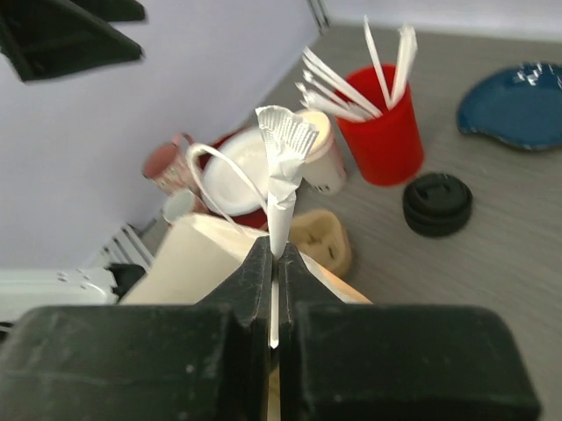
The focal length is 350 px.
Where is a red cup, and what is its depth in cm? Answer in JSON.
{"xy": [385, 144], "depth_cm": 46.8}
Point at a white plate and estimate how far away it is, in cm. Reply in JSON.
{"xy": [244, 148], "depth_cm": 70.6}
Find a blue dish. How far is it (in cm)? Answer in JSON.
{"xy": [514, 107], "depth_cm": 50.4}
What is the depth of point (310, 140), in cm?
10.7
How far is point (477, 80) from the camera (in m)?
0.58
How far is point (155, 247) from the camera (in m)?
0.72
